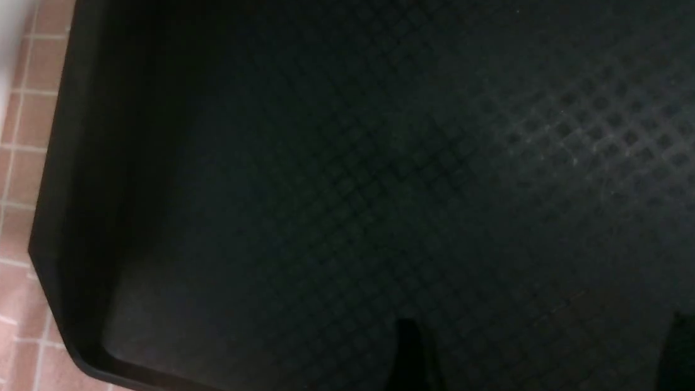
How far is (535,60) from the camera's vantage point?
0.298 meters

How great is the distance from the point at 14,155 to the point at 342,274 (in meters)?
0.260

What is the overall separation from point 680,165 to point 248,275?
233mm

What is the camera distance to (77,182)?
0.346 metres

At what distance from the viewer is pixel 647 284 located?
272mm

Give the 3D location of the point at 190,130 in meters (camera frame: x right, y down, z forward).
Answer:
(-0.099, -0.041, 0.360)

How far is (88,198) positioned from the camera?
35.3cm

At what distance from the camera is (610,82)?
0.286 meters

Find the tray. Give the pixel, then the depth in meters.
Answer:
[365, 164], 0.321 meters

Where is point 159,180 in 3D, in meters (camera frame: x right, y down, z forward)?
(-0.120, -0.010, 0.363)

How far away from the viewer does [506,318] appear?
289 millimetres

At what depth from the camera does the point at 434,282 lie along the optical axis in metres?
0.302

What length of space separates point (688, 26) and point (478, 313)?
0.171m

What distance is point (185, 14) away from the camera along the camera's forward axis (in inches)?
14.56

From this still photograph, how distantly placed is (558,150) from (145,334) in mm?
265
